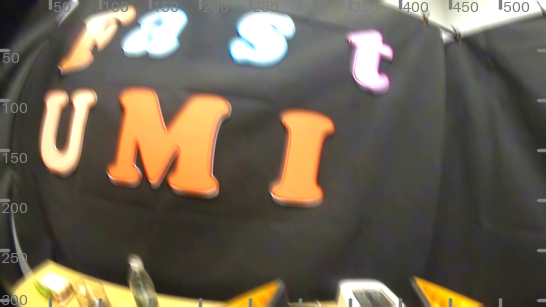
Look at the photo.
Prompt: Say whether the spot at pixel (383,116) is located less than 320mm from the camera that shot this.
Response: No.

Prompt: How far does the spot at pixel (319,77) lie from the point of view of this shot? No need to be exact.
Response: About 688mm.

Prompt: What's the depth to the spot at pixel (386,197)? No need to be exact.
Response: About 688mm.

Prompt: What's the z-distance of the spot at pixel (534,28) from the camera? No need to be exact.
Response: About 415mm.

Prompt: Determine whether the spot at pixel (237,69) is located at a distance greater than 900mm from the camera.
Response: No.

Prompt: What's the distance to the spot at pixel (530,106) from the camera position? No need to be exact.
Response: About 450mm.

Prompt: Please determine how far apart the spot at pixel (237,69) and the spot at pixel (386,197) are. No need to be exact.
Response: About 602mm.

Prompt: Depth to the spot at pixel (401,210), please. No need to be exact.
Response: About 688mm.

